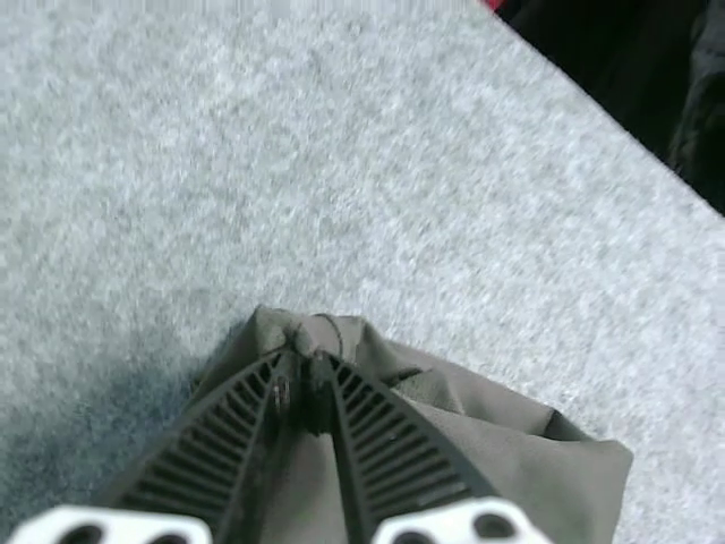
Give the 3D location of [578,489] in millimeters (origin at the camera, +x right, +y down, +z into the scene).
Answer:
(74, 74, 173)

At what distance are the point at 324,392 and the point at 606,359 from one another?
161 millimetres

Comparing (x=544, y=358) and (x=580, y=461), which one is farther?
(x=544, y=358)

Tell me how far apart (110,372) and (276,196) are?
93mm

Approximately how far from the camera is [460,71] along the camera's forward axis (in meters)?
0.24

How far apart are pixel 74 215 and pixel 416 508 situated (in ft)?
0.58

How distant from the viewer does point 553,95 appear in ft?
0.80

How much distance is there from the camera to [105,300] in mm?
196

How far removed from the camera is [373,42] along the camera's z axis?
23.3 centimetres

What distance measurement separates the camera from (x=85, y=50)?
0.694ft

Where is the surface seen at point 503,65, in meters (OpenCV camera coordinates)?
(0.069, -0.094, 0.242)

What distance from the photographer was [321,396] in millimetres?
117

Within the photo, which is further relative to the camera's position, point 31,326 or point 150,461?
point 31,326

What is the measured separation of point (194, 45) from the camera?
0.22 meters

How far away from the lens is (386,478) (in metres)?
0.09

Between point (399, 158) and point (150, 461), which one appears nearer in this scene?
point (150, 461)

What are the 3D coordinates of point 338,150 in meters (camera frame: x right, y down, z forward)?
(-0.007, -0.050, 0.222)

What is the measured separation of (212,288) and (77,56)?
0.363 ft

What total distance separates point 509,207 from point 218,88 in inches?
5.37

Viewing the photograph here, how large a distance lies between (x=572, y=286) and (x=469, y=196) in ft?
0.20

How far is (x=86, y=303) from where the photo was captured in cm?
19.5

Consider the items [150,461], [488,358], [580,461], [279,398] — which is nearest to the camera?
[150,461]

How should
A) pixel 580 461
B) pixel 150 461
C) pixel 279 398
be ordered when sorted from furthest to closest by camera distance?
pixel 580 461 > pixel 279 398 > pixel 150 461
